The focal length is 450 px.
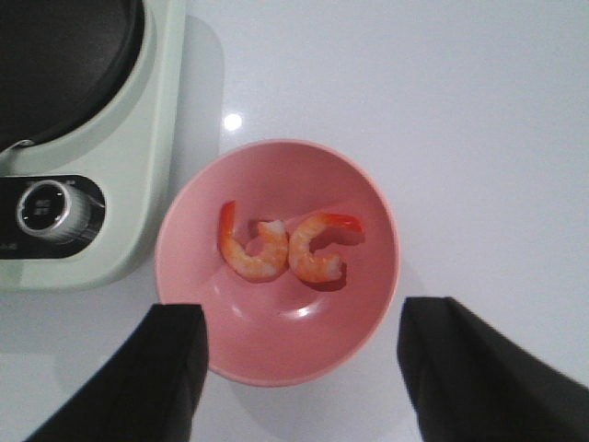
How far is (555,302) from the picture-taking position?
10.74 inches

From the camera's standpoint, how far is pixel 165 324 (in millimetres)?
97

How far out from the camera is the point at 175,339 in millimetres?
92

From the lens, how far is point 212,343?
9.70 inches

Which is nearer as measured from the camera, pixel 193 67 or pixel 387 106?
pixel 387 106

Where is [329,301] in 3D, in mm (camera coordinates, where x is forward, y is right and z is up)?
(280, 23, -56)

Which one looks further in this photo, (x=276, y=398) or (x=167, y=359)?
(x=276, y=398)

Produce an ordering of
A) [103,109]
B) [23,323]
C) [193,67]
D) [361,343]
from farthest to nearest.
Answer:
[193,67] → [23,323] → [103,109] → [361,343]

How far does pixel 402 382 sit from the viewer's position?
273 mm

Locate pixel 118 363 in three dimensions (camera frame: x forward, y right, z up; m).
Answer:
(0.084, -0.032, -0.028)

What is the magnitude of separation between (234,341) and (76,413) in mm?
193

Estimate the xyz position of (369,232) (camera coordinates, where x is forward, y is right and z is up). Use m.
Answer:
(0.266, 0.046, -0.013)

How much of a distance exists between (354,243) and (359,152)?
0.071 metres

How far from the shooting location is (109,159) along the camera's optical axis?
276mm

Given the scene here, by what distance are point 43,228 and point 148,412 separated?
0.209m

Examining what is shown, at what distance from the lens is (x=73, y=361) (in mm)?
305

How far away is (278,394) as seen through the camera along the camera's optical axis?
280mm

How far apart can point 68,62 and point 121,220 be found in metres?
0.123

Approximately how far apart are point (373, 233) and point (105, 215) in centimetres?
15.6

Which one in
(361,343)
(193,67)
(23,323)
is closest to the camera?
(361,343)

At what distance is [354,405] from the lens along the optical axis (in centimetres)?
27.3

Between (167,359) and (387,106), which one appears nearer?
(167,359)

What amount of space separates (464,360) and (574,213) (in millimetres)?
249
